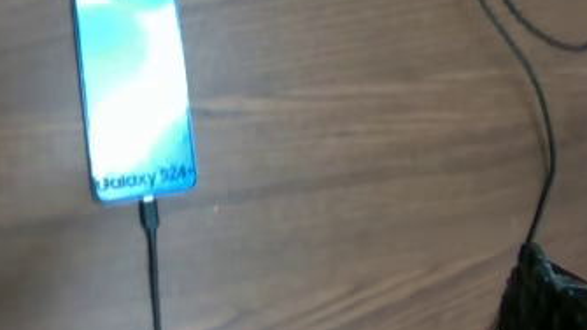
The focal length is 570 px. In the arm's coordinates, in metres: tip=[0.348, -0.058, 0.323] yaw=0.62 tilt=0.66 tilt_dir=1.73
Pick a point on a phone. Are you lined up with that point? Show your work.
Phone: at (127, 11)
Spot straight below the gripper: (86, 183)
Error right in the image ≈ 0.021 m
Error up in the image ≈ 0.125 m
Image right, in the arm's axes = (cos(yaw), sin(yaw)) = (cos(0.62), sin(0.62)) = (0.814, 0.581)
Image up, in the arm's axes = (-sin(yaw), cos(yaw)) = (-0.581, 0.814)
Move = error right × image right + error up × image up = 0.021 × (0.814, 0.581) + 0.125 × (-0.581, 0.814) = (-0.056, 0.114) m
Target = tip + move = (0.348, -0.058) + (-0.056, 0.114) = (0.292, 0.056) m
Distance to move = √((-0.056)² + 0.114²) = 0.127 m
Lined up (within 0.02 m)? 0.127 ≥ 0.02, so no
